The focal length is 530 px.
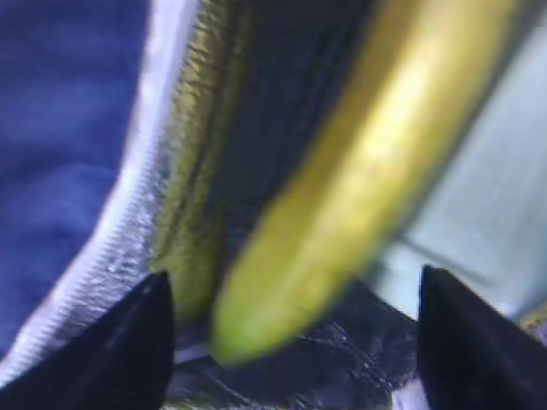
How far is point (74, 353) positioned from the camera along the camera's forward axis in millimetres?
86

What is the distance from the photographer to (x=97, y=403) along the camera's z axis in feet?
0.26

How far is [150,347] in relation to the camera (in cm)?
10.4

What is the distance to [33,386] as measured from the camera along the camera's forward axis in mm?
77

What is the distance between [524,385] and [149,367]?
2.62 inches

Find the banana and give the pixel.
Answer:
[370, 172]

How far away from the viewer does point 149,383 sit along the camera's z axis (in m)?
0.10

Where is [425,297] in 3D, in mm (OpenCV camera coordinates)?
(32, 20, 111)

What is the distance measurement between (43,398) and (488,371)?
0.07 m

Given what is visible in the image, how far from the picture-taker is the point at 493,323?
92mm

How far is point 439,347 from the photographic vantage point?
0.340 feet

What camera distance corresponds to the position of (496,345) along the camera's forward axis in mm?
85

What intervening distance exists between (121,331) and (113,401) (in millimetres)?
11

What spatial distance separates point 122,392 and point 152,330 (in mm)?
16

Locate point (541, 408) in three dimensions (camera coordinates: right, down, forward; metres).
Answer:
(0.035, 0.026, 0.068)
